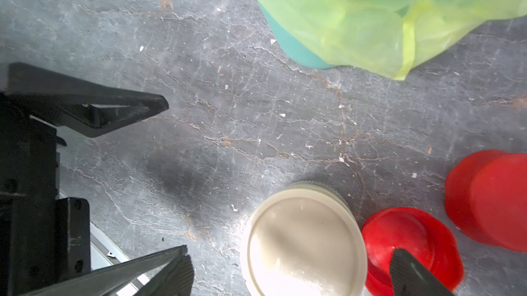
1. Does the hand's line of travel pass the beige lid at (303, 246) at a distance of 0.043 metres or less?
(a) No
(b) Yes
b
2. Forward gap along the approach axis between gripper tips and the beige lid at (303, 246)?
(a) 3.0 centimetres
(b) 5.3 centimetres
a
